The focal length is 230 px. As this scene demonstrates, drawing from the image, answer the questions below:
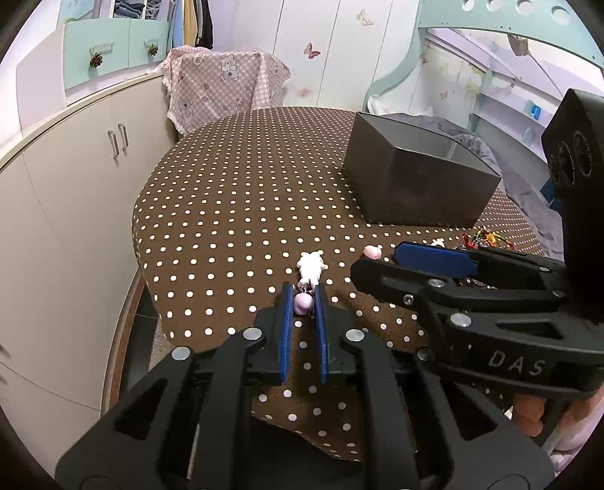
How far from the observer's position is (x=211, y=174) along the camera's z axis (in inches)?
8.15

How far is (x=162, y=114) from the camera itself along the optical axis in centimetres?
82.4

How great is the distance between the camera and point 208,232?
5.98 inches

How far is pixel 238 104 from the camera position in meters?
0.927

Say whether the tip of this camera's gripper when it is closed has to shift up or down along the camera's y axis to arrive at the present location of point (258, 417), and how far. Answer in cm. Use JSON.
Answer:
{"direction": "down", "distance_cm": 4.7}

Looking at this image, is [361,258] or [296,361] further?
[361,258]

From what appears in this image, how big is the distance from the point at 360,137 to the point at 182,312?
0.195 metres

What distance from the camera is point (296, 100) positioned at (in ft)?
5.185

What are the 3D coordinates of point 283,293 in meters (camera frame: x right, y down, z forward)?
(-0.009, 0.029, 0.109)

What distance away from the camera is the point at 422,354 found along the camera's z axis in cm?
6.4

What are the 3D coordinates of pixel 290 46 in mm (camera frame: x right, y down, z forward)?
(-91, -1340, 1276)

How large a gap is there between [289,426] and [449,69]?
234.1 centimetres

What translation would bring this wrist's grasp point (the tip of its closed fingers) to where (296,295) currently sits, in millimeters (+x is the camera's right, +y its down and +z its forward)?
(-3, -2, -10)

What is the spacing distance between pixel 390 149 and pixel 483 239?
14.8cm

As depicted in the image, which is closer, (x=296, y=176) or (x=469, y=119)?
(x=296, y=176)

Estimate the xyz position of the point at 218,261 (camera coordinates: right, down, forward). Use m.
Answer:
(-0.052, 0.017, 0.136)

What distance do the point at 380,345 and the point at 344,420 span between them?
49 millimetres

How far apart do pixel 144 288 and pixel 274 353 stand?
102.7 centimetres

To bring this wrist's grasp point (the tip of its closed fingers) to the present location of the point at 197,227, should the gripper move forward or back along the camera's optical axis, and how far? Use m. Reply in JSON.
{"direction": "forward", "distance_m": 0.023}

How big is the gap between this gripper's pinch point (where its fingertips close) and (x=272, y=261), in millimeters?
28

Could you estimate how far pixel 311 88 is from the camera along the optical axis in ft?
4.998

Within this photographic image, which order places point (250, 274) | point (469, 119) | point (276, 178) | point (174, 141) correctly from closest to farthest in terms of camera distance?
1. point (250, 274)
2. point (276, 178)
3. point (174, 141)
4. point (469, 119)

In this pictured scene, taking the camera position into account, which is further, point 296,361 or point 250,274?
point 250,274

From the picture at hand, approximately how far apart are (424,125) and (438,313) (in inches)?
67.30

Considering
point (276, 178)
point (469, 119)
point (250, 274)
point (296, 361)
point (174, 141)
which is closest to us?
point (296, 361)

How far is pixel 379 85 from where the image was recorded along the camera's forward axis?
150.0 centimetres

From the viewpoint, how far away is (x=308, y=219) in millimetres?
177
